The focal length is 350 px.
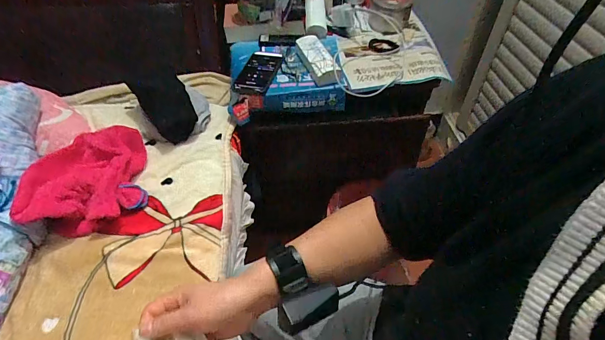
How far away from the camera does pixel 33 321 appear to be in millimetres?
517

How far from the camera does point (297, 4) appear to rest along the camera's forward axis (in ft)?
2.940

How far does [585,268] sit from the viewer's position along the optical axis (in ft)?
0.658

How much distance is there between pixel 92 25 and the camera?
29.93 inches

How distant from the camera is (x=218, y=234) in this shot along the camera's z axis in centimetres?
64.1

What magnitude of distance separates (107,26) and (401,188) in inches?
28.85

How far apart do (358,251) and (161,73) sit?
0.630m

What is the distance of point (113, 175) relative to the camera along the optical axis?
25.41 inches

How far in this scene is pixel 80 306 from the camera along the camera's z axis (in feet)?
1.734

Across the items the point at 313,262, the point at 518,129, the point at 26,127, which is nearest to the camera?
the point at 518,129

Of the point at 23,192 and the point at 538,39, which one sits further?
the point at 538,39

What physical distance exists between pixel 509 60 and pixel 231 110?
893mm

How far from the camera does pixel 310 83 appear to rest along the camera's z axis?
76.2 centimetres

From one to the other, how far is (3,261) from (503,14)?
126.5 cm

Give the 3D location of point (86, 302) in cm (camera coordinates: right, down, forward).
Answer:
(-33.2, 20.4, 53.2)

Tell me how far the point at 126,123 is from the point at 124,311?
16.22 inches

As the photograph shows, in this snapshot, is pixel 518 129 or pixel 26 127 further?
pixel 26 127

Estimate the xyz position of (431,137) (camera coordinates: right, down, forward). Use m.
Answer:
(0.504, -0.127, 1.354)

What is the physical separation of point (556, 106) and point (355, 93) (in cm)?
48.3

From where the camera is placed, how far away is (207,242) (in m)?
0.619

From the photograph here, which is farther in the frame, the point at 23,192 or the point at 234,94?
the point at 234,94

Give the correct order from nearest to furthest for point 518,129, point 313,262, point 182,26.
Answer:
point 518,129 < point 313,262 < point 182,26

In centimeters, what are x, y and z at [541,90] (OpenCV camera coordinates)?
(20.4, -6.8, 29.5)
